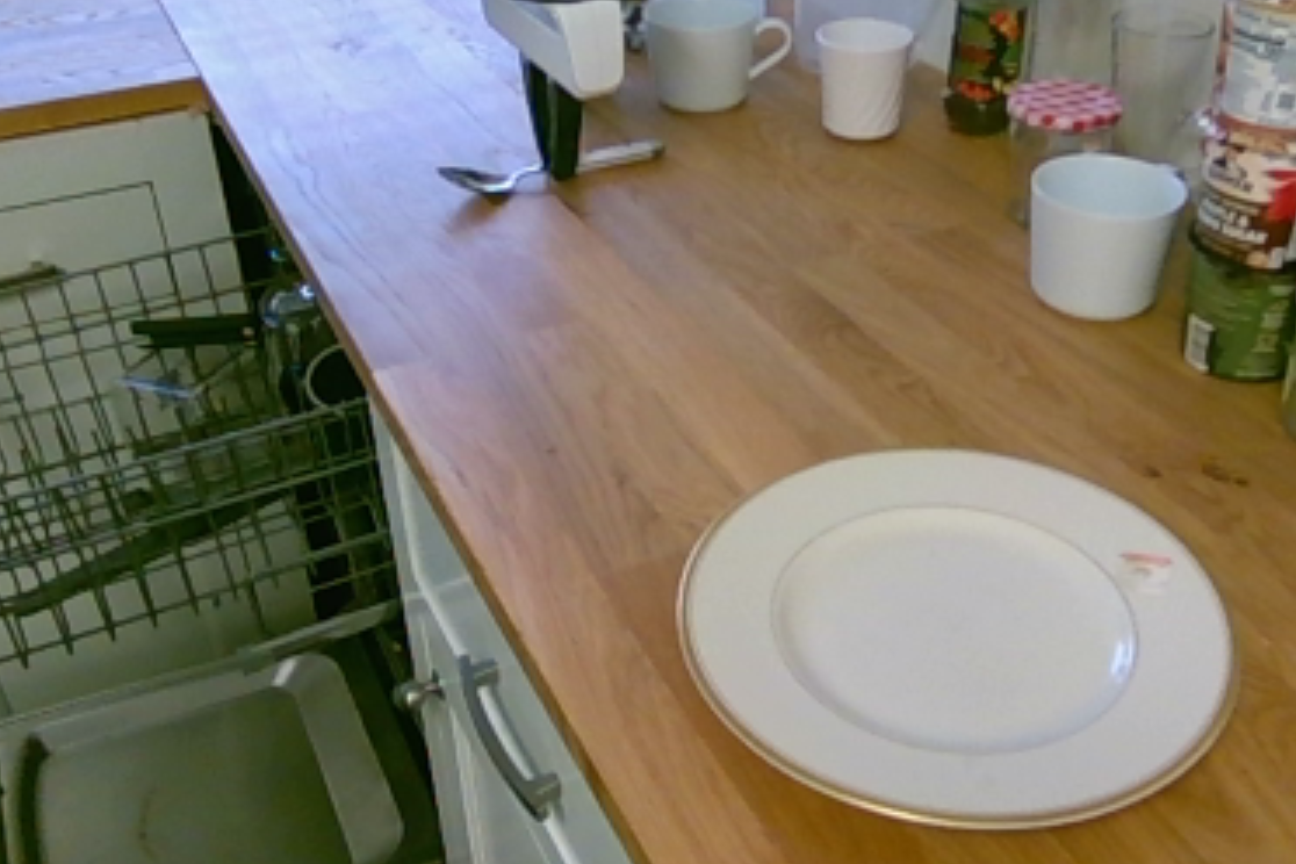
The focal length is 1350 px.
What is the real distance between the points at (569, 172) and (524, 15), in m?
0.126
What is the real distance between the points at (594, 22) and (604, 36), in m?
0.012
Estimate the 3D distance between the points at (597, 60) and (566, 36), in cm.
2.9
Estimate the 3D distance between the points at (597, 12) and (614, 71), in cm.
4.4
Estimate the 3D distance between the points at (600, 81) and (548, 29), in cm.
5.9
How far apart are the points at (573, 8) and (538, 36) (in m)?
0.075
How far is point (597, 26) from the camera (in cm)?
95.0
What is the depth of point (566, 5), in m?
0.940
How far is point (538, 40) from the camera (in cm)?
101.0
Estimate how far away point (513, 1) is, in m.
1.038
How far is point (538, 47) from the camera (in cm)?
101.4
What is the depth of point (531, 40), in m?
1.025
